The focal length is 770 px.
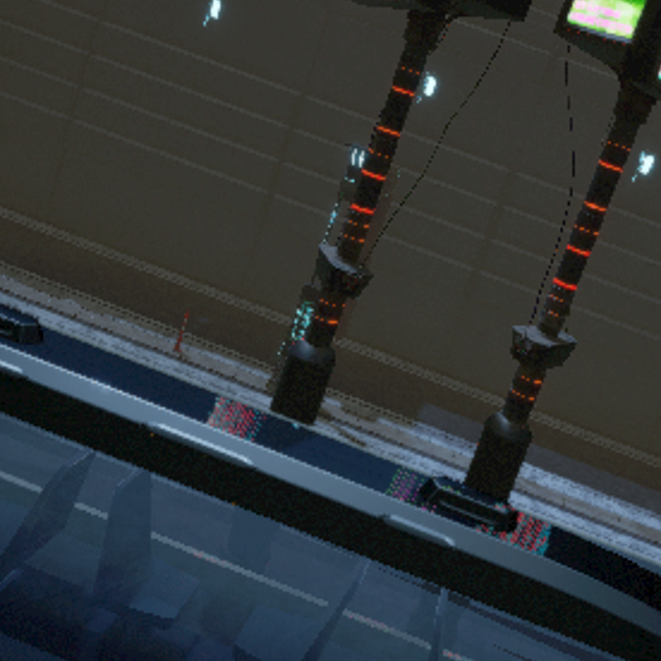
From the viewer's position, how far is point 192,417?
4.28m

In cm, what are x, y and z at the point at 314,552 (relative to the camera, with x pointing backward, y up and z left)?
(-1254, -327, 10)

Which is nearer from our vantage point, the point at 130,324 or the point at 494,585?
the point at 494,585

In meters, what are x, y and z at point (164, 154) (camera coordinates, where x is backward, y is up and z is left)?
(-21.74, 4.97, 4.40)

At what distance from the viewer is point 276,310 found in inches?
873

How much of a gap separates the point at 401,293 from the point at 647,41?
49.5ft

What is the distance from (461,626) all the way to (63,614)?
7593 millimetres

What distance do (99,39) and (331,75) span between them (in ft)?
21.2

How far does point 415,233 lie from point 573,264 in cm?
1255

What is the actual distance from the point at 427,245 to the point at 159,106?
8.24m

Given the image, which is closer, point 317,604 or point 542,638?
point 317,604

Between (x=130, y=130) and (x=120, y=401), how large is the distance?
19.0 m

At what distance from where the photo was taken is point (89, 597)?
5.79 metres

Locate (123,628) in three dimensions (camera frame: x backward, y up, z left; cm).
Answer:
(-562, -186, 125)

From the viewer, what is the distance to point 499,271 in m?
20.0

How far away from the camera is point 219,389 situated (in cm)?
1671

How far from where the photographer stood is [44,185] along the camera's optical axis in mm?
23133

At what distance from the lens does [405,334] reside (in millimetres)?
21346

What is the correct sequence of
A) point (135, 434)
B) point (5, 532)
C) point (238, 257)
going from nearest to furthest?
point (135, 434), point (5, 532), point (238, 257)

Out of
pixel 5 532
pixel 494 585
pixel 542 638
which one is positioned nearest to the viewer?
pixel 494 585

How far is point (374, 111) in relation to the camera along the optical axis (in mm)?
19999

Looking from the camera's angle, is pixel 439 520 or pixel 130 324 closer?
pixel 439 520

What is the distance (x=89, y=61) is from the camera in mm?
21608
